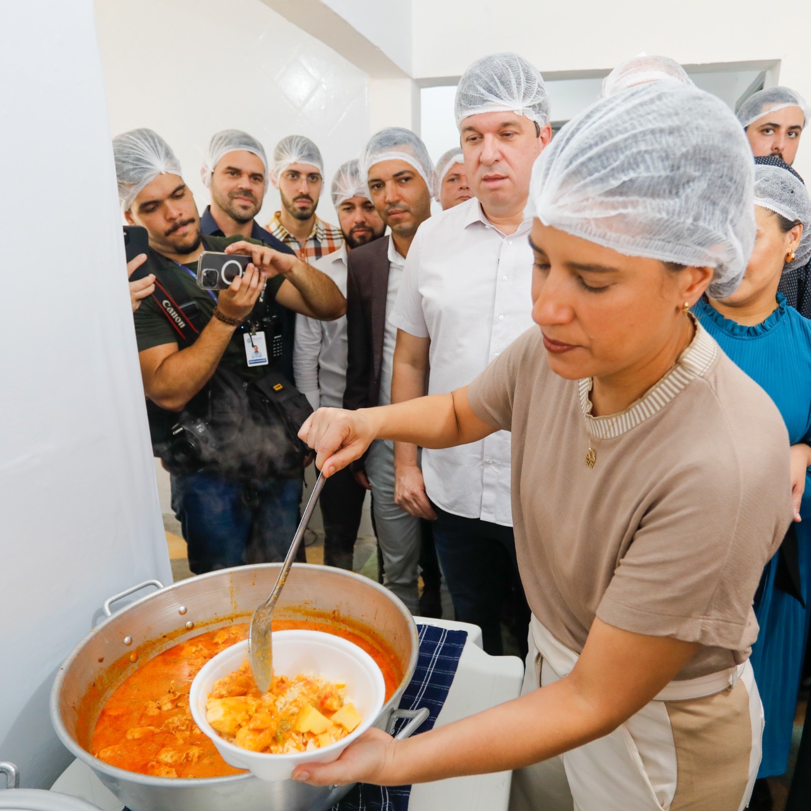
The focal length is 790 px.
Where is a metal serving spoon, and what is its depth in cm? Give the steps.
Location: (267, 608)
Opposite edges: (256, 683), (320, 474)
Apparent span = sqrt((320 - 256)^2 + (683 - 474)^2) = 219 px
True span: about 27.6 cm
Distance = focal length * true span / apparent span = 790 * 27.6 / 219 = 99.6 cm
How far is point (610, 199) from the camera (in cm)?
81.6
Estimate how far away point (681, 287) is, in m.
0.858
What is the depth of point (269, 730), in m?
0.888
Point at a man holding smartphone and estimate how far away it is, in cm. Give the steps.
Location: (206, 348)
Opposite edges: (151, 130), (251, 561)
Apparent span = sqrt((251 - 151)^2 + (561 - 130)^2) = 442 px
True span: about 96.7 cm
Distance = focal length * true span / apparent span = 790 * 96.7 / 442 = 172.8 cm
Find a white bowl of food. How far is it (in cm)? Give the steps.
Location: (292, 703)
Opposite edges: (197, 723), (384, 681)
Apparent span = sqrt((384 - 197)^2 + (723 - 681)^2) = 192 px
True span: about 23.1 cm
Distance = focal length * true span / apparent span = 790 * 23.1 / 192 = 95.0 cm
